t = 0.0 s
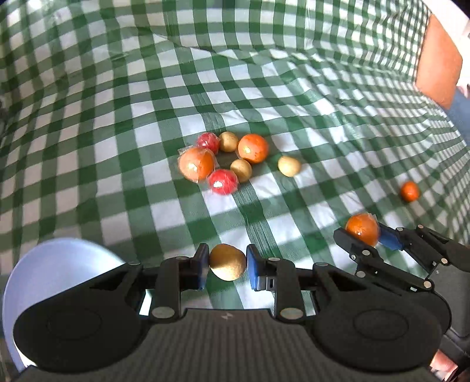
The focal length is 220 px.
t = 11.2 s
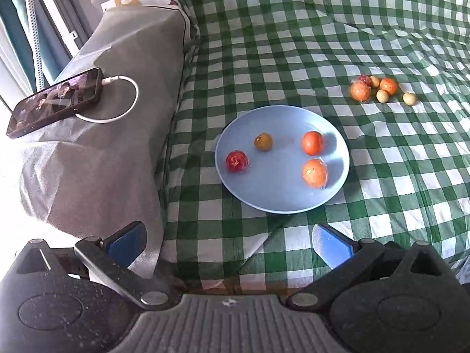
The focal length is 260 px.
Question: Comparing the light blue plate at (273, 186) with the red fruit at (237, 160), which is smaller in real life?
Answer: the red fruit

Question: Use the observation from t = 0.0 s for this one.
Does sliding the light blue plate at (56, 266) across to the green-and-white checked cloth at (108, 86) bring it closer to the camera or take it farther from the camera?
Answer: farther

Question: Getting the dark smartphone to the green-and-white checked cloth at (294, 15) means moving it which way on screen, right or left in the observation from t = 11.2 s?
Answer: right

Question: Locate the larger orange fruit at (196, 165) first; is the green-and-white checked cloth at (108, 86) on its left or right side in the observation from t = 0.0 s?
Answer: left

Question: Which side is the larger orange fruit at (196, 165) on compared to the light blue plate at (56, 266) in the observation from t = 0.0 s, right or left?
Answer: right

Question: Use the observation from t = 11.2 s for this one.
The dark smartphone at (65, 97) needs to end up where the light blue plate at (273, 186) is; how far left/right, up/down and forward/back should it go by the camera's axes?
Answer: right: 27.2 cm, then down: 11.7 cm, then forward: 8.0 cm

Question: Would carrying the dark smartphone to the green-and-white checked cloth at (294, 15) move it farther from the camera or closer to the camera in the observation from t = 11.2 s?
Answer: farther

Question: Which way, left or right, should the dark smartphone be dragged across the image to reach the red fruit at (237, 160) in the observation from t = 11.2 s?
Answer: right

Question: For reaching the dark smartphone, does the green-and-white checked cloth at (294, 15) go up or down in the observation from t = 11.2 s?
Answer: down

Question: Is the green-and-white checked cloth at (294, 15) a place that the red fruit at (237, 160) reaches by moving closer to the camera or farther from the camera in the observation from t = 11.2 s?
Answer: farther

